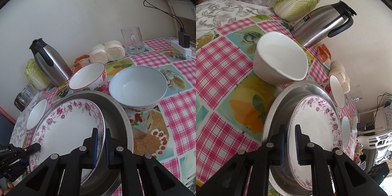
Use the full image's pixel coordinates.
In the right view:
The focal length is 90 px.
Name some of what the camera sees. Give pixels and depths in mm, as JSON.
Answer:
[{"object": "plain white bowl", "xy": [281, 60], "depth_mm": 218}]

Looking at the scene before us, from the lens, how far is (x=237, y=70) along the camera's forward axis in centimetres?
14.7

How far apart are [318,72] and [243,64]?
274 millimetres

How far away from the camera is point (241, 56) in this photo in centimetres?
15.8

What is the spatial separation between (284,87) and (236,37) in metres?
0.179

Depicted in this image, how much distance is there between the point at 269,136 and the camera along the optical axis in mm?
93

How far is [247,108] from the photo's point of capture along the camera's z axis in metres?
0.143

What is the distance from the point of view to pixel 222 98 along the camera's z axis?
117 mm

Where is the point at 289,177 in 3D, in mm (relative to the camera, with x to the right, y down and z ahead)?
(-4, 100, 85)

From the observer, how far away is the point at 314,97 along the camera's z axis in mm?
171

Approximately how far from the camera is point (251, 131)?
0.136 meters

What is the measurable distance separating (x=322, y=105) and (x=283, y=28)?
330 millimetres

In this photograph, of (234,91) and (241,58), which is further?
(241,58)

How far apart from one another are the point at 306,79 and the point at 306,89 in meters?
0.120

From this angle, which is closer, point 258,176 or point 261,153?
point 258,176

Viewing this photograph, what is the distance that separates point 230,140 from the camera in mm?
107

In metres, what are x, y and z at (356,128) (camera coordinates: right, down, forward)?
(0.418, 0.196, 0.487)

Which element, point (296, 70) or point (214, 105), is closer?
point (214, 105)
